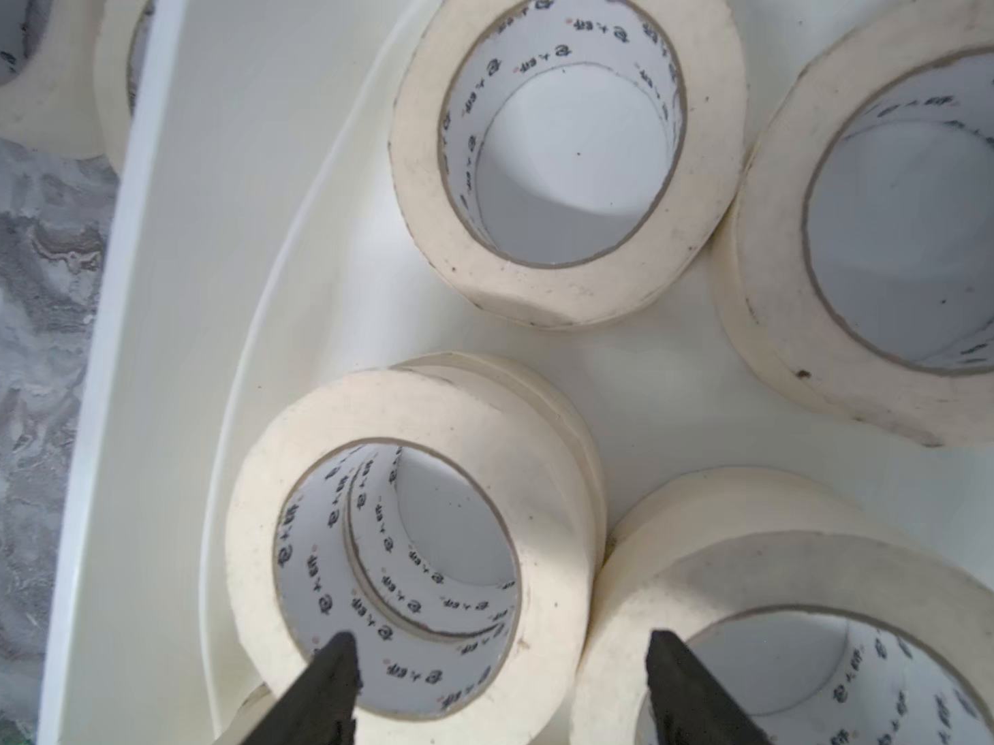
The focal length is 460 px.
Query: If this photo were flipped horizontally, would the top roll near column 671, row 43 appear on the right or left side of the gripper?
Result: left
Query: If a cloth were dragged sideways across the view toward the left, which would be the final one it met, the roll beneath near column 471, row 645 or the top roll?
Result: the roll beneath
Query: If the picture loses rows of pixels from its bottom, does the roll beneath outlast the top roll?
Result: no
